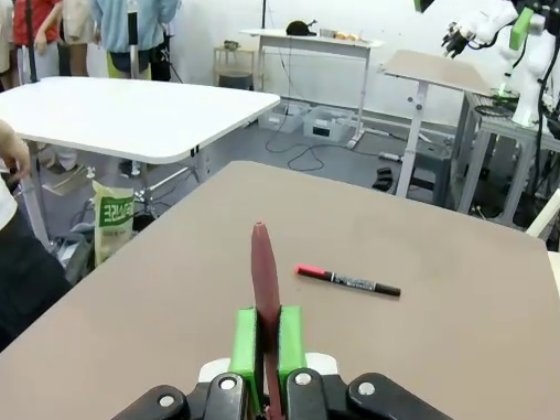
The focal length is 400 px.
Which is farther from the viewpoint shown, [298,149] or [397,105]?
[397,105]

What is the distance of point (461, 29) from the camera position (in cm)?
194.3

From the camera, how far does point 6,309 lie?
2.424 feet

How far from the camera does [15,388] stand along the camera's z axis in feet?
0.99

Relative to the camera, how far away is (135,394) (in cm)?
32.6

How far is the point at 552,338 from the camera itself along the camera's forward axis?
0.41 m

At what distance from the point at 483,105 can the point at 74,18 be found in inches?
128.05

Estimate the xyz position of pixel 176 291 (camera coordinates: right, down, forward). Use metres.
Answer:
(-0.120, 0.095, 0.450)

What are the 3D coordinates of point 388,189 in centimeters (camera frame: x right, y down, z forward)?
(78.6, -15.4, 282.4)

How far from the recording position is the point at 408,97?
12.862 ft

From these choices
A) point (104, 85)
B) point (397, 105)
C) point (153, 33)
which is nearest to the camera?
point (104, 85)

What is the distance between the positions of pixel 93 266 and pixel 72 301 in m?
1.33

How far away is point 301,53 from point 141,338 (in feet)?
13.47

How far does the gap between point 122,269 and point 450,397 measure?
1.337ft

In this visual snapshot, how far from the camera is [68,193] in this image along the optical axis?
2481 mm

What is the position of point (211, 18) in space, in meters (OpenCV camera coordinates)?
(-0.786, -2.245, 4.262)

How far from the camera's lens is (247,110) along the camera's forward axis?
1075 mm

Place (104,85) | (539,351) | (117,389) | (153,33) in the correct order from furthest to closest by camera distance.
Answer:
(153,33), (104,85), (539,351), (117,389)

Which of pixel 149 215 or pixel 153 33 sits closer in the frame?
pixel 149 215

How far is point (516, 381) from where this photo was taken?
354 mm

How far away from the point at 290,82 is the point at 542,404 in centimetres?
425.2

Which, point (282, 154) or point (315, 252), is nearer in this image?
point (315, 252)

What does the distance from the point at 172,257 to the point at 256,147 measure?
2907 millimetres
